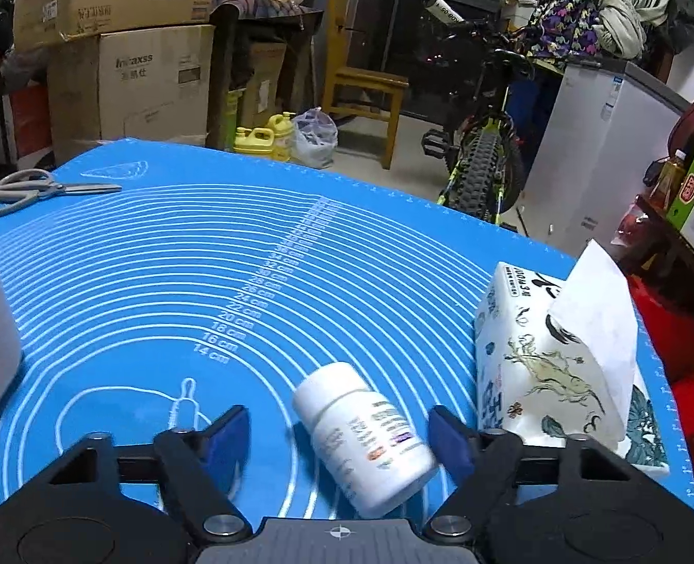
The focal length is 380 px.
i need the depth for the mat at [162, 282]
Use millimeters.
229 mm.

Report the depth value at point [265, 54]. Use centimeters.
It's 123.0 cm away.

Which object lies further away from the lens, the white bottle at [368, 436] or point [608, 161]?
Point [608, 161] sits farther back.

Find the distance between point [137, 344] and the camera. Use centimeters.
18.6 cm or so.

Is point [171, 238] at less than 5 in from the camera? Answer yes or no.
No

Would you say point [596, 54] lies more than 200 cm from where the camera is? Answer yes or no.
No

